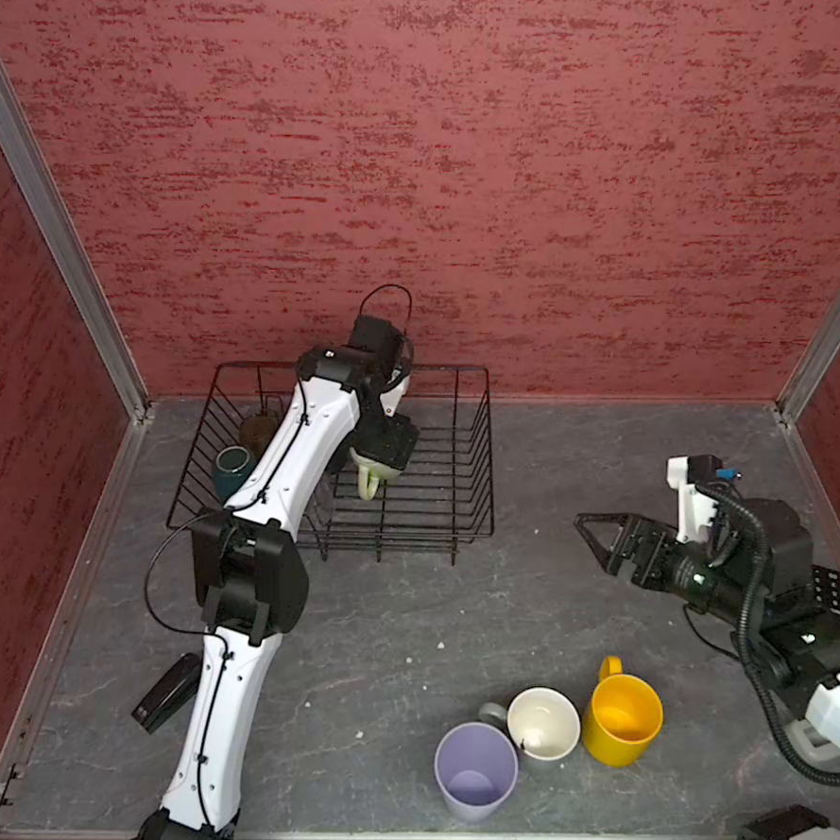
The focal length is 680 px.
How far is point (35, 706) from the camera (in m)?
0.923
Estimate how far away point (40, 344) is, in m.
0.979
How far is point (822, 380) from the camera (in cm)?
119.5
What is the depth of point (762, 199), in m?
0.976
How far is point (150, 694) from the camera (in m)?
0.863
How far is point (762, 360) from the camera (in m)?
1.212
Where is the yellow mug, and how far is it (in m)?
(623, 716), 0.864 m
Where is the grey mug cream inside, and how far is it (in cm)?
(546, 721), 85.9 cm
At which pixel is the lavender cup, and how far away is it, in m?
(475, 768), 0.831 m
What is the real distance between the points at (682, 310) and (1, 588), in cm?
107.8
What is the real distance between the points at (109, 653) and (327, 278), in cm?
62.9
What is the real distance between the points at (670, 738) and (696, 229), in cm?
71.1
